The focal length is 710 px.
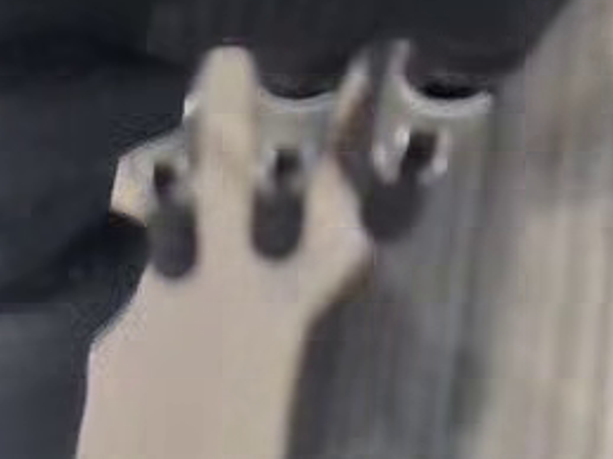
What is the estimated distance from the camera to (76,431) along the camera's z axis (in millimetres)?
63

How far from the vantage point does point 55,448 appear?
0.060m

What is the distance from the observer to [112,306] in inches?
2.32

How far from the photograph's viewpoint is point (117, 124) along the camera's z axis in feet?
0.179

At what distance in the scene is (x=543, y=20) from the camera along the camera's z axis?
9.8 centimetres

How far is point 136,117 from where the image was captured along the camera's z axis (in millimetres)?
56
